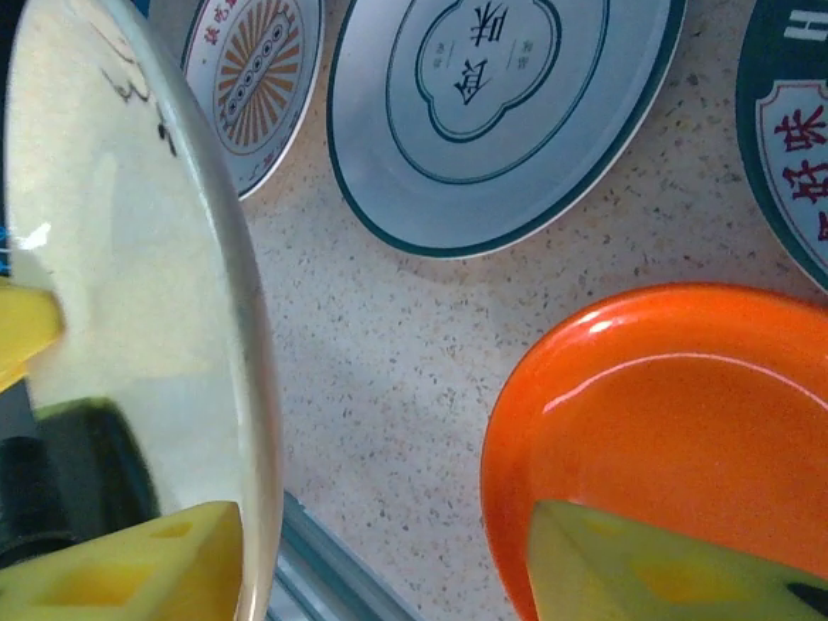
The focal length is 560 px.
1. Which object has the smaller distance to the gripper's fingertips, the glossy orange plate near x=668, y=409 or the pale plate near x=489, y=97?
glossy orange plate
2. right or left: where does the pale plate near x=489, y=97 have to go to get to the cream plate near x=126, y=224?
left
3. Would the green-rimmed plate near x=781, y=90 remain out of reach after the fingertips travel 200 mm straight toward it? (yes/no)
no
4. Destination is the cream plate near x=126, y=224. Moving the pale plate near x=489, y=97 there: closer to the camera or farther from the camera?
closer
